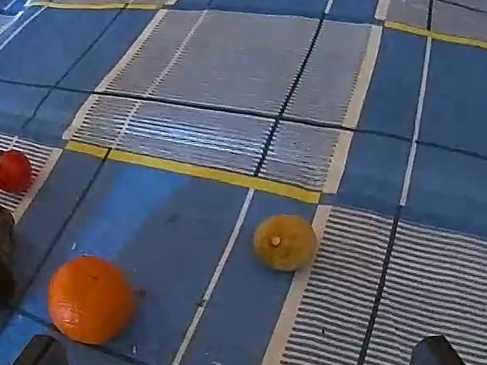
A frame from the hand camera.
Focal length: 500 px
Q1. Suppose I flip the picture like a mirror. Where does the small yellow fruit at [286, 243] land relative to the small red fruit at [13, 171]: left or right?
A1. Left.

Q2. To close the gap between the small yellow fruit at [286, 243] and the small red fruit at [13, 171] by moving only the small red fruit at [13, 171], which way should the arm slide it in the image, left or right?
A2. Right.

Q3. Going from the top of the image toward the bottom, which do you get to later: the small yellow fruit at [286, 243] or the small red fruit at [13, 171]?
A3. The small yellow fruit.

